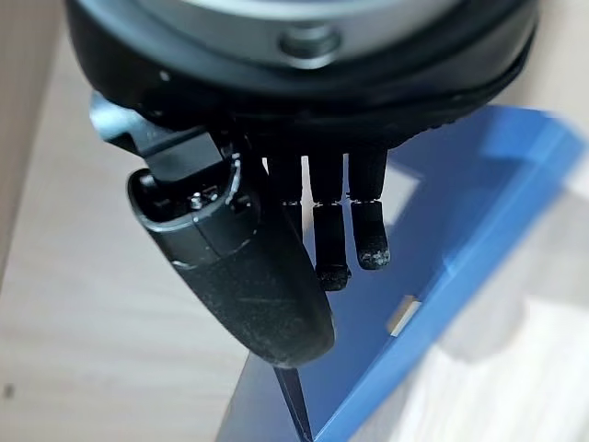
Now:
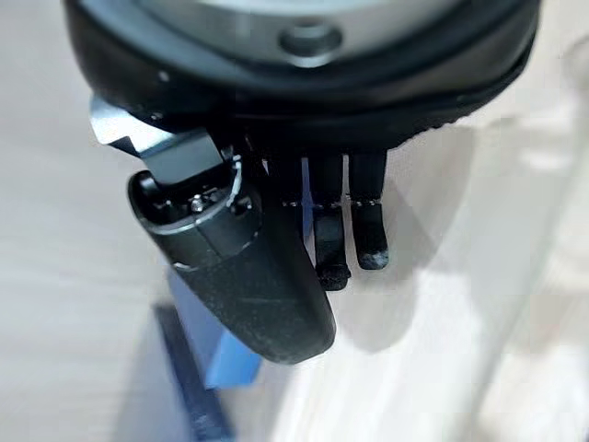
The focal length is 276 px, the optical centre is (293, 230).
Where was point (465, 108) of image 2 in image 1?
on the gripper
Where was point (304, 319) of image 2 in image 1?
on the gripper
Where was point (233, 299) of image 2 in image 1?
on the gripper
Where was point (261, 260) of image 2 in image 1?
on the gripper
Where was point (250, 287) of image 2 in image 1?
on the gripper
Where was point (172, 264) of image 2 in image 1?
on the gripper
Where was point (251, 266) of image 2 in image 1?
on the gripper
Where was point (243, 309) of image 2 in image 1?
on the gripper
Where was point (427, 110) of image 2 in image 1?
on the gripper
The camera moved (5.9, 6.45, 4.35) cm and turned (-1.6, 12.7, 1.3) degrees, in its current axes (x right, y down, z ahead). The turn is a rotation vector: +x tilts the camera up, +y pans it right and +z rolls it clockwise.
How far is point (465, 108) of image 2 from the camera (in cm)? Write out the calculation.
Same point in image 1: it moves with the camera, so can't triangulate
Depth ≈ 6.1 cm
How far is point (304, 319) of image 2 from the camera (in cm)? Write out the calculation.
Same point in image 1: it moves with the camera, so can't triangulate
Depth ≈ 8.5 cm
